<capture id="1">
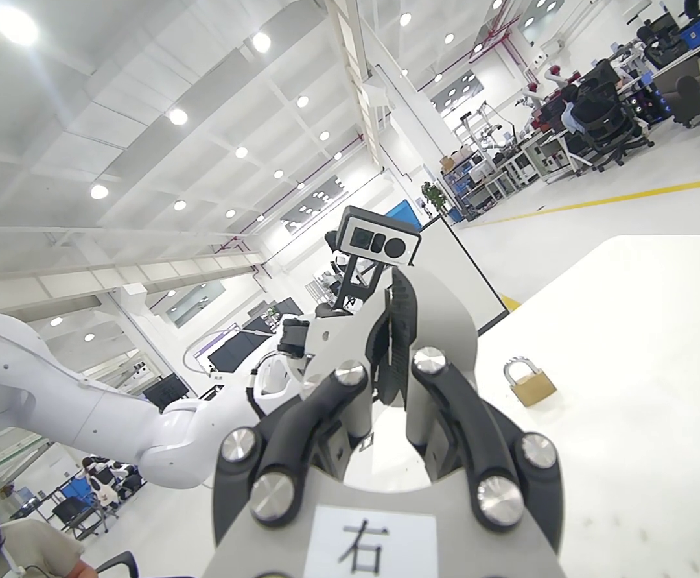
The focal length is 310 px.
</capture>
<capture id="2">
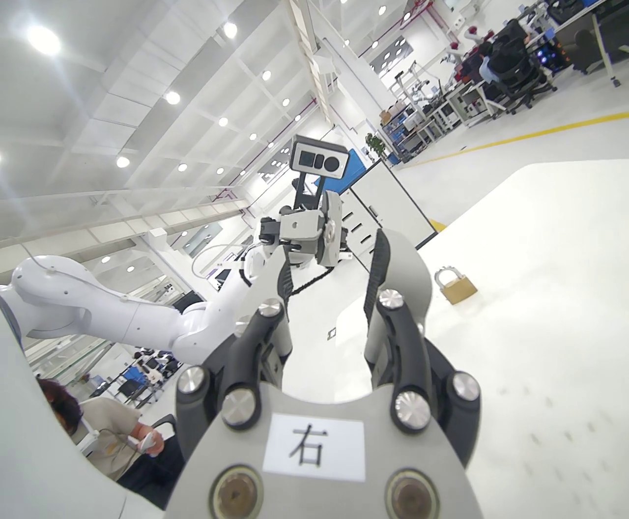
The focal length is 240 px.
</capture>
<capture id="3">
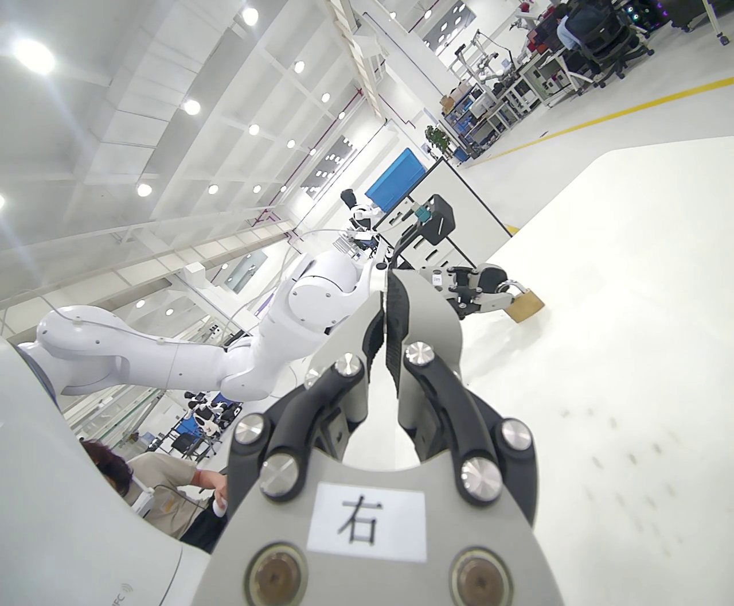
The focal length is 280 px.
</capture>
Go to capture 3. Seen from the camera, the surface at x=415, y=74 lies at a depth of 570.3cm.
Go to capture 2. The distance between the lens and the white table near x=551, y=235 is 32.2cm.
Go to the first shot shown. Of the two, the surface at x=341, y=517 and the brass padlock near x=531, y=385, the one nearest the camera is the surface at x=341, y=517.
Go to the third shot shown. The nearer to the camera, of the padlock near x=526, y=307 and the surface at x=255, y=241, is the padlock near x=526, y=307.
